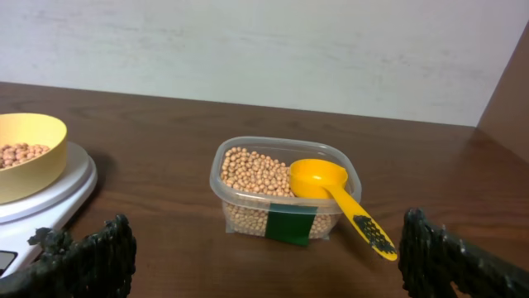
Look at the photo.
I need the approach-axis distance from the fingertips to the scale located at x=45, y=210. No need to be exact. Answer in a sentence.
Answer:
The scale is 147 mm ahead.
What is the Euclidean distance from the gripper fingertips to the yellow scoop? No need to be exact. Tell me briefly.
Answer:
Estimated at 217 mm.
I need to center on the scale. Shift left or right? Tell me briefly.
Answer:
Should be left.
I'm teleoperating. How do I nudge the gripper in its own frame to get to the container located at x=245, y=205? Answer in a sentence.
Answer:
Move 17 mm left, 84 mm down and 137 mm forward.
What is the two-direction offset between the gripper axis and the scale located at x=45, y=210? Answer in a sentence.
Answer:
To center the scale located at x=45, y=210 on the tool axis, the gripper moves 223 mm left and 100 mm down.
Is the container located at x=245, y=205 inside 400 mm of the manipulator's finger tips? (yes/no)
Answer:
Yes
